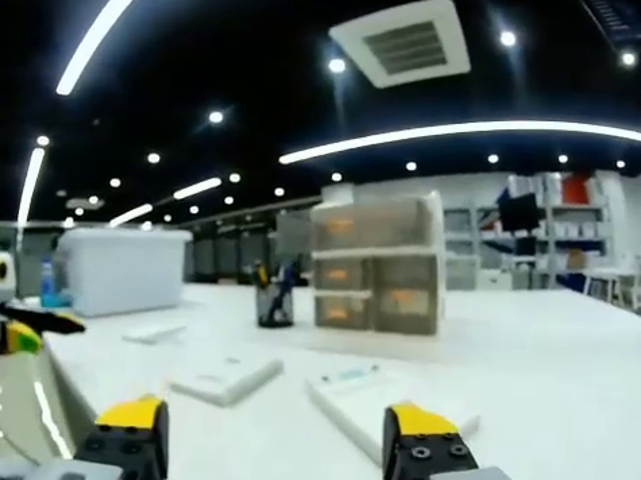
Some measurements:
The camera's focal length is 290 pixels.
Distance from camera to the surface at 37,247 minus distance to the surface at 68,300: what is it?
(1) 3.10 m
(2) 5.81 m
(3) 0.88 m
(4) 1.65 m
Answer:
1
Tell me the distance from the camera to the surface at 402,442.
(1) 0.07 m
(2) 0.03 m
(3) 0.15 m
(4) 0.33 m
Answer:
1
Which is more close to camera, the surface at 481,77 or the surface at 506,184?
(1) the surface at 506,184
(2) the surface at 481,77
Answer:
2
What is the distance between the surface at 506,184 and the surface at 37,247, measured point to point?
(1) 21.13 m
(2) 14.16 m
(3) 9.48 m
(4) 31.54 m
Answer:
3
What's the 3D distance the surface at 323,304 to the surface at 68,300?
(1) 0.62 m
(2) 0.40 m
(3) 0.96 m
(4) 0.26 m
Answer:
3
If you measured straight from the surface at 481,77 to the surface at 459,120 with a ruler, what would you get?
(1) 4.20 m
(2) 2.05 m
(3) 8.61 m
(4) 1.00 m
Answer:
4
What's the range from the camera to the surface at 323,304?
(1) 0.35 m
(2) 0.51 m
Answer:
2
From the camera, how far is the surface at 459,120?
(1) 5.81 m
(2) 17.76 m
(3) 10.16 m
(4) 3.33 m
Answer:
4
